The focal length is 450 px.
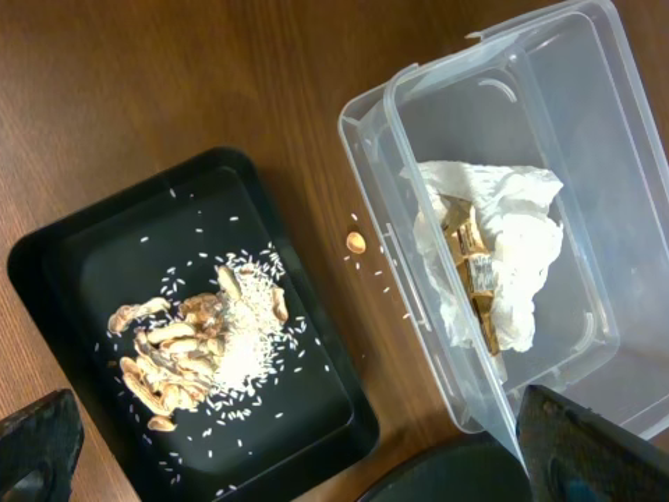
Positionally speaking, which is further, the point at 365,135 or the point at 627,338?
the point at 627,338

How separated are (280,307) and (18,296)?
195mm

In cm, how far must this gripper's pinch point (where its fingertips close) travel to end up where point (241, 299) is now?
28.2

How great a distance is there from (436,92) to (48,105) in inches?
12.50

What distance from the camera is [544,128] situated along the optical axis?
1.406ft

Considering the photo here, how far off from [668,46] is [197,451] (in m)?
0.592

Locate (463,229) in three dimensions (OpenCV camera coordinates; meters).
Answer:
(0.104, -0.018, 0.376)

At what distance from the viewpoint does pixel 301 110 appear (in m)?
0.379

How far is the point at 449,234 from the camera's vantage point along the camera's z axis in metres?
0.378

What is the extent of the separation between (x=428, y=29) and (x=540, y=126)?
13.5cm

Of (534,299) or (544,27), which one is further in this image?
(534,299)

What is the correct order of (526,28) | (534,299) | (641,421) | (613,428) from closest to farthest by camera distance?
1. (613,428)
2. (526,28)
3. (641,421)
4. (534,299)

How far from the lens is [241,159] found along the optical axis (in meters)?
0.347

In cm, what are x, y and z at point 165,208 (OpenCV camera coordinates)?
(-13.6, -3.4, 35.4)

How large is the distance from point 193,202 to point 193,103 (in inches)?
3.12

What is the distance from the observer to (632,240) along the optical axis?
40.0 centimetres

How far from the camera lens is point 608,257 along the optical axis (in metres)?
0.433

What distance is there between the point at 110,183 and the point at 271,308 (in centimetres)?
16.2

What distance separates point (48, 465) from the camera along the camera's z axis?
79mm

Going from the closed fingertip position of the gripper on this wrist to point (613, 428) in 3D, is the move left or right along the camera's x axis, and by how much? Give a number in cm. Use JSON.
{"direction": "right", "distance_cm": 5.2}

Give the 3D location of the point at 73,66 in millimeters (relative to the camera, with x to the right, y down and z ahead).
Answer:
(-200, -142, 332)

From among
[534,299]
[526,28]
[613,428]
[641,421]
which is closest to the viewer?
[613,428]

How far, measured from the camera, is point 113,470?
0.354m

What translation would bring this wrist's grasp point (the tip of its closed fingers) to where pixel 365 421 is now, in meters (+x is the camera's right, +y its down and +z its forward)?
(0.034, 0.113, 0.296)

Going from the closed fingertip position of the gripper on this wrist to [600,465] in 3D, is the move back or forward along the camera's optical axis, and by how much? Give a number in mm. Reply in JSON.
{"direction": "back", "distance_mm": 21}

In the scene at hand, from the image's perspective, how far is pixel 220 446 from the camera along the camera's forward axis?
0.375 metres

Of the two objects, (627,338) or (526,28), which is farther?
(627,338)
